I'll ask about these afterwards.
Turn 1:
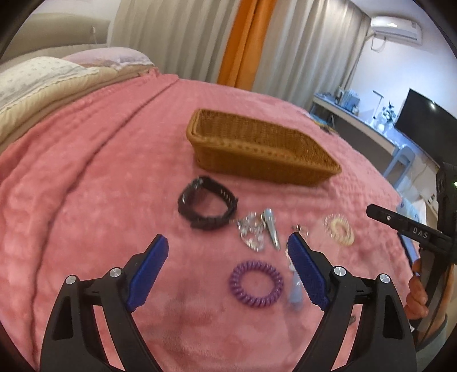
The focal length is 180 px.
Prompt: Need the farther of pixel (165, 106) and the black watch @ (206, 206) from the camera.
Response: pixel (165, 106)

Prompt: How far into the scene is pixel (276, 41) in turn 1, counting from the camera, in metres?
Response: 1.437

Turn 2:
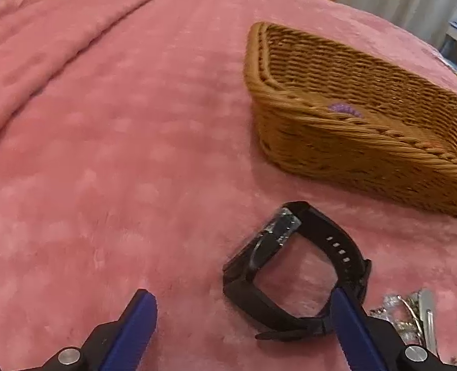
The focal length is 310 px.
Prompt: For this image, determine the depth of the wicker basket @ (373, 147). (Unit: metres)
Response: 0.154

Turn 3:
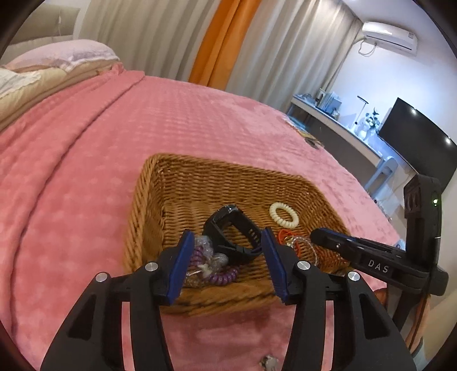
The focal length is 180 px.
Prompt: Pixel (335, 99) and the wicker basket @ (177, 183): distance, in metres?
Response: 2.335

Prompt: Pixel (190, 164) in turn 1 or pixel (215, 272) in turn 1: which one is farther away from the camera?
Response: pixel (190, 164) in turn 1

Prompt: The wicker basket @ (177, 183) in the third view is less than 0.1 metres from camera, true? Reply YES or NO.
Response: NO.

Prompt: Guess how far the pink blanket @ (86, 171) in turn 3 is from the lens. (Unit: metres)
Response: 0.207

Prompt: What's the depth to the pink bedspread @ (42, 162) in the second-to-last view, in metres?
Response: 0.168

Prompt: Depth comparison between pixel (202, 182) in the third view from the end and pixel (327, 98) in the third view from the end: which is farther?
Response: pixel (327, 98) in the third view from the end

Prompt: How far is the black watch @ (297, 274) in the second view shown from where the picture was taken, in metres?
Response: 0.152

